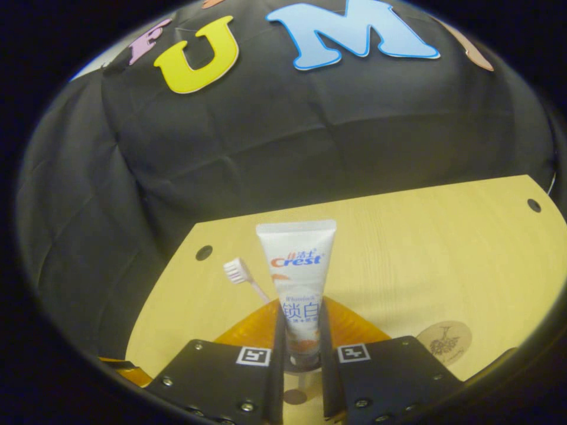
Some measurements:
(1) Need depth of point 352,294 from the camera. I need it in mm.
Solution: 245 millimetres
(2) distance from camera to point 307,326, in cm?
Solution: 11.4 centimetres
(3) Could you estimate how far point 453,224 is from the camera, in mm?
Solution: 262 millimetres
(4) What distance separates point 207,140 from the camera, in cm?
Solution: 49.5 centimetres
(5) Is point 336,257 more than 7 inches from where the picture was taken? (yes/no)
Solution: yes
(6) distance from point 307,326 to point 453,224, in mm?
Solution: 356 millimetres
